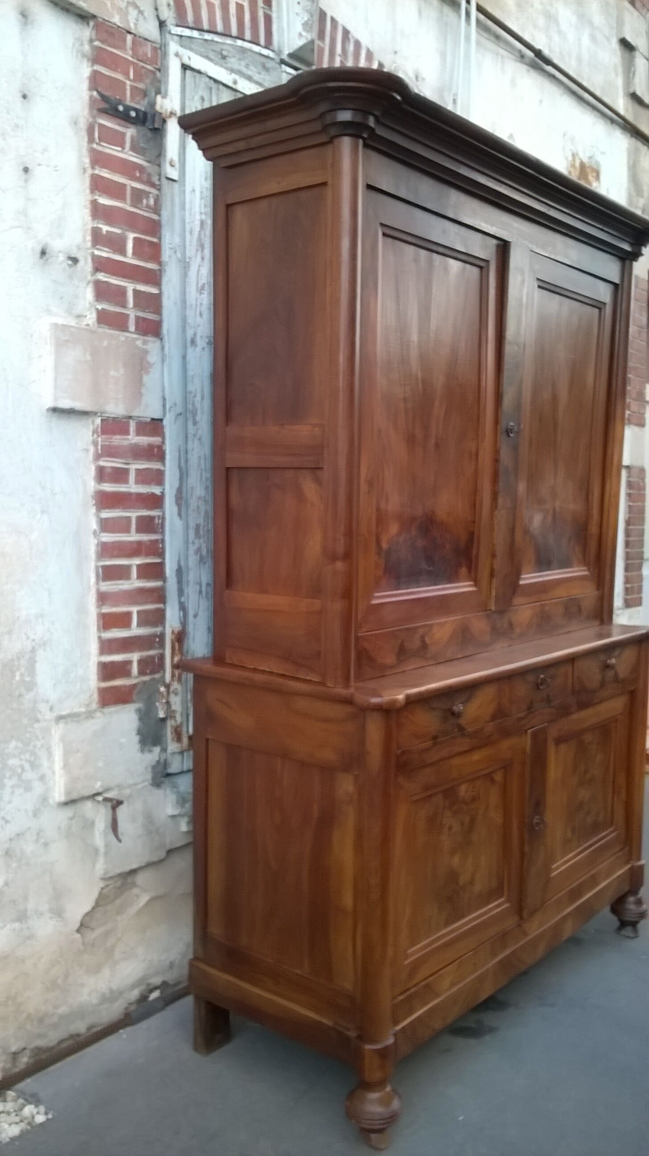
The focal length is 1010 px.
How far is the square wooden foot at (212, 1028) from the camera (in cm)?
267.4
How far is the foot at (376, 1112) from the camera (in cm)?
227.5
